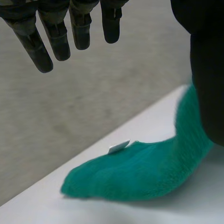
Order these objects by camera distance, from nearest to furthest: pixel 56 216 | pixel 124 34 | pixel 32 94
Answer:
1. pixel 56 216
2. pixel 32 94
3. pixel 124 34

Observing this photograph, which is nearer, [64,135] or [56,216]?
[56,216]

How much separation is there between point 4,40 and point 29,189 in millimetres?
435

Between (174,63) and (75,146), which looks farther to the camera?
(174,63)

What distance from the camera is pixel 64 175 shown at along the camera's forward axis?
531mm

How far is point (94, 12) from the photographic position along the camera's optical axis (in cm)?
68.7

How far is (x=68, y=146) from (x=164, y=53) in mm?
601

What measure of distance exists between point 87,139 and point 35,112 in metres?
0.193

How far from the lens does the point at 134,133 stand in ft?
2.032

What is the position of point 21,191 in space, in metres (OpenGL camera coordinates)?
(-0.263, -0.232, -0.544)

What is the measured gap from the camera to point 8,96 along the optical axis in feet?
1.771

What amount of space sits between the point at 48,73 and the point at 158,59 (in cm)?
49.4

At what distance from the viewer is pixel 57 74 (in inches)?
24.07

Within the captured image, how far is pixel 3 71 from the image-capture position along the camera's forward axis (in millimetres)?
536

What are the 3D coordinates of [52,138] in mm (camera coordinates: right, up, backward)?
(-189, -84, -596)

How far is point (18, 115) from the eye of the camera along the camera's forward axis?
0.551 meters

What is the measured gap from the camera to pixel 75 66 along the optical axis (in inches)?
25.32
